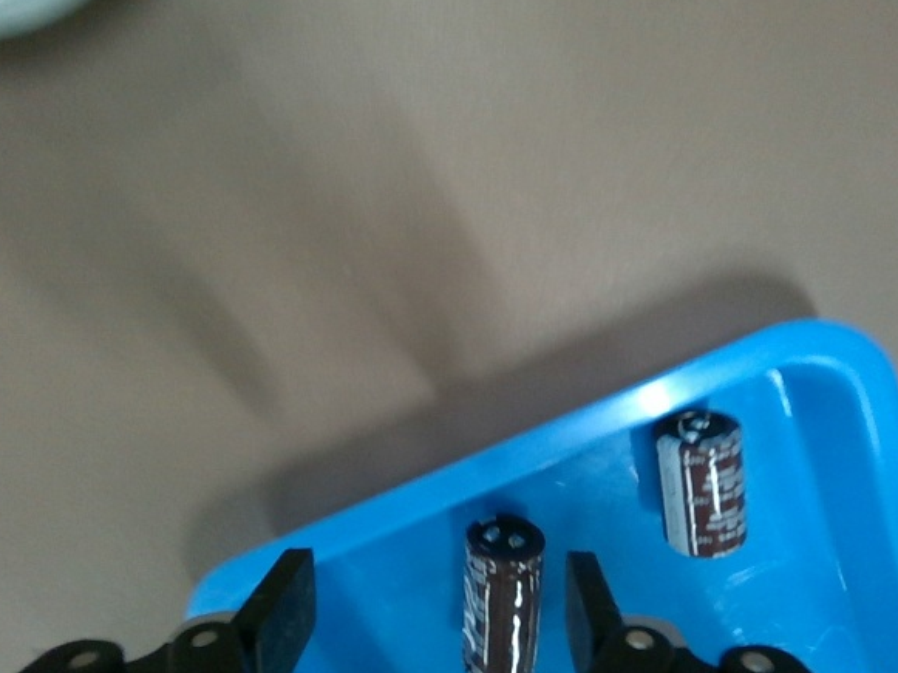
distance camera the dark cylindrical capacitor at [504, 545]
Maybe 21.9 centimeters.
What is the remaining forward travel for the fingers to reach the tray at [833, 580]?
Approximately 8.9 centimeters.
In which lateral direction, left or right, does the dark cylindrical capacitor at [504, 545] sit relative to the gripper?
I'd say right.
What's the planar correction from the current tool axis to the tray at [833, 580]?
Move the gripper 16.4 centimeters right and 3.6 centimeters down.
